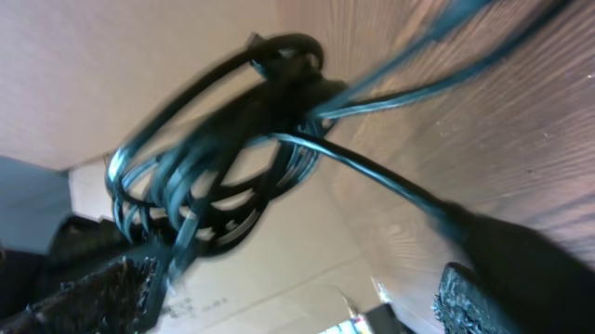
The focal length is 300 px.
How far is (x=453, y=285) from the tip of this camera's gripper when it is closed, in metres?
0.047

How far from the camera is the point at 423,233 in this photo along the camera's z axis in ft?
1.343

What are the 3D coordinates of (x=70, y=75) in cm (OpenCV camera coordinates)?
(-47.3, -19.0, 62.9)

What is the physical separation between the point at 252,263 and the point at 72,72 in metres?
0.648

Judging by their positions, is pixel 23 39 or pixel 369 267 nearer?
pixel 23 39

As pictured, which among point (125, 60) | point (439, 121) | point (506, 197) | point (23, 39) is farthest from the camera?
point (125, 60)

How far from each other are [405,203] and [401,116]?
146mm

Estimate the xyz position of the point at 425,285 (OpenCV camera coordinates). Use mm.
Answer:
(216, 198, 496)

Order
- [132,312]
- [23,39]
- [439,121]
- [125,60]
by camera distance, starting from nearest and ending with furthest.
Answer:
[132,312] → [439,121] → [23,39] → [125,60]

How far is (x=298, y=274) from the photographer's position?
88.7 cm

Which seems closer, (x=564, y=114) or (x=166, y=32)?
(x=564, y=114)

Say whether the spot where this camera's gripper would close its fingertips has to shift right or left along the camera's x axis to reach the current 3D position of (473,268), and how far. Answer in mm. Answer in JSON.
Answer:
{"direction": "right", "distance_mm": 47}

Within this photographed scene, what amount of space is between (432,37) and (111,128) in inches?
35.27

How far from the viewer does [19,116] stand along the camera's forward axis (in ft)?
2.220

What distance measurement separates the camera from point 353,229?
877mm

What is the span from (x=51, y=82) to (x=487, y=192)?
79.3cm

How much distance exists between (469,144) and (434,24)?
0.321 ft

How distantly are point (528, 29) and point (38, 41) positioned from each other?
709 mm

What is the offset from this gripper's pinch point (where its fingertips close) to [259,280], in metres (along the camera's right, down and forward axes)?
(-0.101, 0.300, 0.781)

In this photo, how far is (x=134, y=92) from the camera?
75.8 centimetres

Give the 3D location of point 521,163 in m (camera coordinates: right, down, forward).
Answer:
(0.154, -0.001, 0.203)

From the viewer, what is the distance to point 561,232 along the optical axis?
0.195 metres

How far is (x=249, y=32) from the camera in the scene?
0.730m

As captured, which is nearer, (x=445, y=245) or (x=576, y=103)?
(x=576, y=103)

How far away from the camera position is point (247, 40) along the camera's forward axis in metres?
0.755

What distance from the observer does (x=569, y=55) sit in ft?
0.483

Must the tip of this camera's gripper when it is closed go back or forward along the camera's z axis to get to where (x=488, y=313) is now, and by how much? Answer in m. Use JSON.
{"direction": "back", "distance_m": 0.023}
